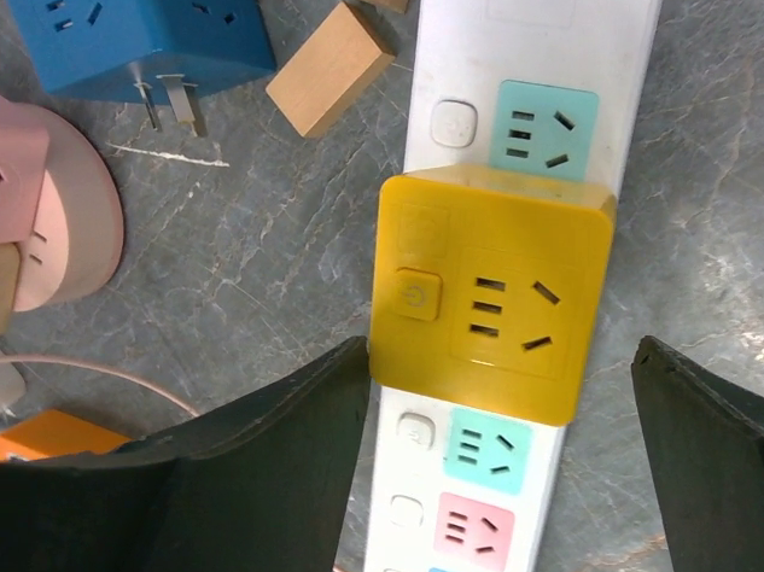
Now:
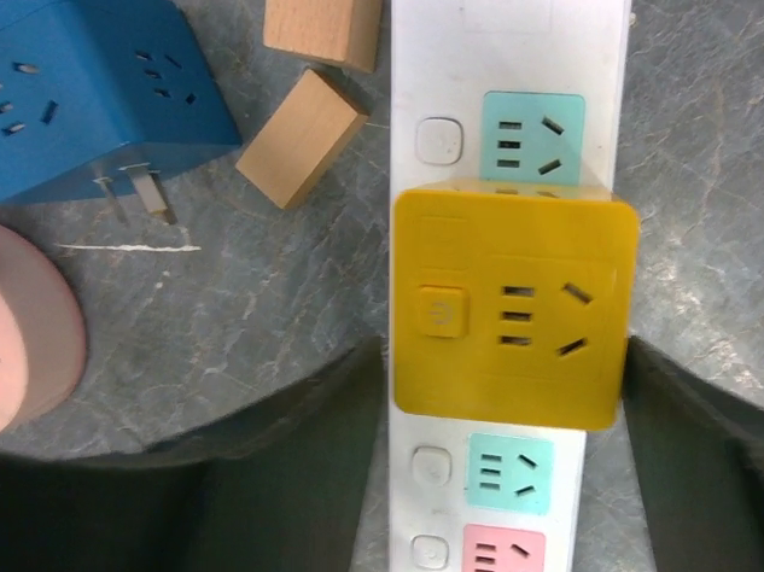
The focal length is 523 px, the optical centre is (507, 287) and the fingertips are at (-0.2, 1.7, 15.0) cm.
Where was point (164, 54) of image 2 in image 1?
out of view
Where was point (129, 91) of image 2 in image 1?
[167, 0]
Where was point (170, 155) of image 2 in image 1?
[205, 70]
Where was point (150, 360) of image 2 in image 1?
[176, 263]
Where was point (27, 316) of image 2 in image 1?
[73, 205]
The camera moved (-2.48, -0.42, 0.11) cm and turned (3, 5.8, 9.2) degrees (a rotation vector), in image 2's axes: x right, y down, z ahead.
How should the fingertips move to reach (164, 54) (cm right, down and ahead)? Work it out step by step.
Same point in image 1: out of view, so can't triangulate
Estimated depth ~ 18.4 cm
Right of the camera ~ -12.2 cm
Down from the camera ~ -8.3 cm
From the fingertips = (right, down, depth) - fingertips = (-12.2, -8.3, 18.4) - (-0.2, 1.7, 15.0) = (-12.0, -10.0, 3.4) cm
Between the fingers? no
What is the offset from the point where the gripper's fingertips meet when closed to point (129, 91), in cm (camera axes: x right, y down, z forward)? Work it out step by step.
Same point in image 1: (167, 0)
Lens distortion: small
Without the rotation = (167, 0) rotated by (-3, -5.8, -9.2) degrees = (53, 78)
Parallax in x = 53 - 129 = -76 px
Pixels from centre = 53 - 507 = -454 px
Depth = (focal length * move right - pixels from centre * move ahead) / parallax = (523 * (-2.48) - (-454) * 0.11) / (-76) = (-1297.04 - (-49.94)) / (-76) = -1247.1 / (-76) = 16.4 cm
Right of the camera ~ -12.0 cm
Down from the camera ~ -6.2 cm
From the fingertips = (right, down, depth) - fingertips = (-12.0, -6.2, 16.4) - (-0.2, 1.7, 15.0) = (-11.8, -7.9, 1.4) cm
Between the fingers? no
